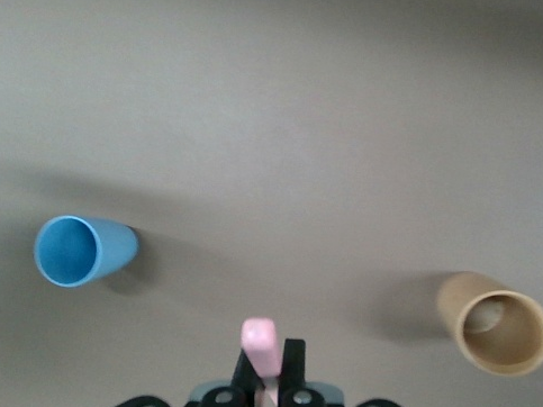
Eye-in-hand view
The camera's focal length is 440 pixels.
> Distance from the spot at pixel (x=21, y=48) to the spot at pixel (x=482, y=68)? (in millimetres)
I get 616 mm.
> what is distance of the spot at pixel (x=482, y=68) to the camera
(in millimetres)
It's 501 mm away.
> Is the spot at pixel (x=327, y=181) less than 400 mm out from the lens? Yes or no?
No.
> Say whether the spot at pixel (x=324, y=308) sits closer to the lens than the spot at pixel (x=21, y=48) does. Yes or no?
Yes.
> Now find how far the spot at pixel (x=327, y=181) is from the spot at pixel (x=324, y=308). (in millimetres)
Around 158 mm, point to point.
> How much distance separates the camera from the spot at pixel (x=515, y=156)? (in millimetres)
Around 492 mm.
